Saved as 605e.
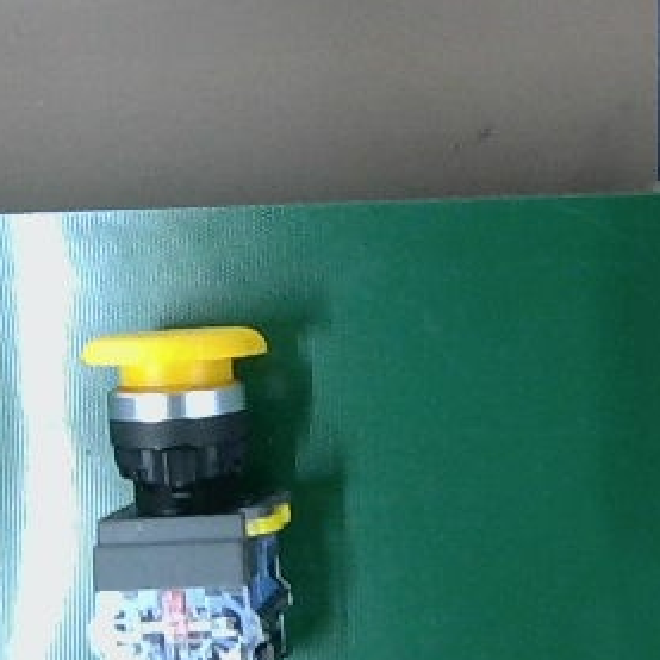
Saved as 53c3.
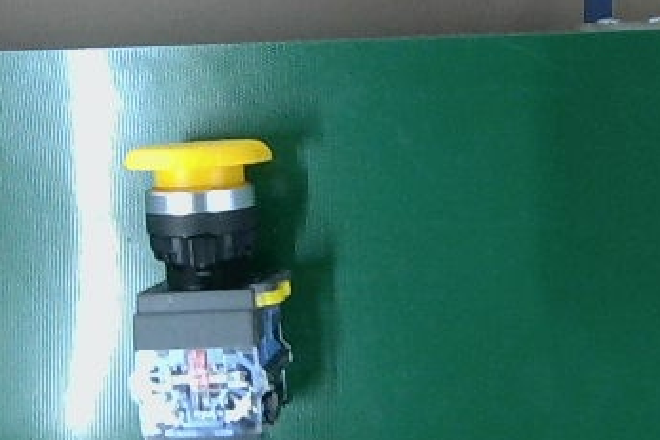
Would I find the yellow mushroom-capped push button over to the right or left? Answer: left
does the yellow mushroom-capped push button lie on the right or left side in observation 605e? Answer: left
